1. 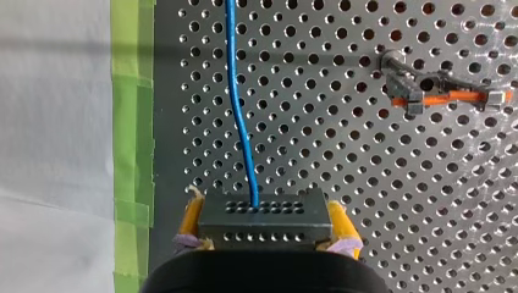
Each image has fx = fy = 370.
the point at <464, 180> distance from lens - 30.7 cm
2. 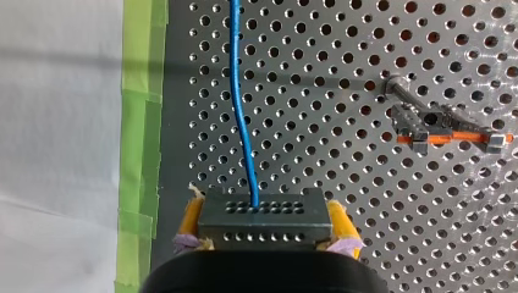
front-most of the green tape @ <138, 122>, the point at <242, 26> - The point at <242, 26>
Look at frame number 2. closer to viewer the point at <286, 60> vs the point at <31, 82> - The point at <286, 60>
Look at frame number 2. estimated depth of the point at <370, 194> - 32.5 cm
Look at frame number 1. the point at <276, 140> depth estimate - 32.6 cm
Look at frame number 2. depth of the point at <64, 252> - 42.5 cm
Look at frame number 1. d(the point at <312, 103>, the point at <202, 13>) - 11.7 cm
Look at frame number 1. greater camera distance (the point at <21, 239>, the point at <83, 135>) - The point at <21, 239>
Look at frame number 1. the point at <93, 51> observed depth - 33.6 cm
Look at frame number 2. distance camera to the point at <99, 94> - 35.4 cm
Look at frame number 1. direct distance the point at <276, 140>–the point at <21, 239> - 33.8 cm
